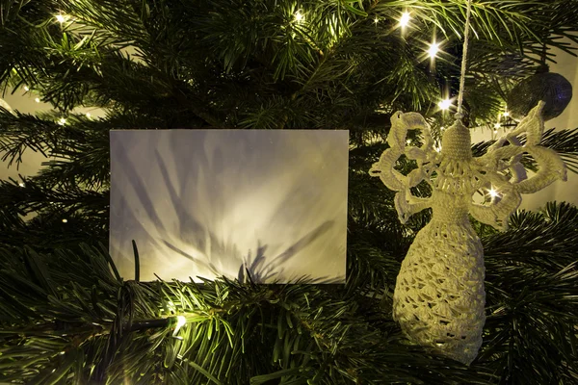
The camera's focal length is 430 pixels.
Query: who is bigger, the dark blue ornament located at <539, 92> or the blank white card?
Result: the blank white card
Query: How wide does the dark blue ornament located at <539, 92> measure?
Result: 4.1 cm
Query: What's the camera's distance to the dark blue ornament located at <539, 92>?
Result: 37.0 cm
Query: In this picture, how far from the camera is the crochet angel ornament located at <449, 231>?
Result: 22.3 cm
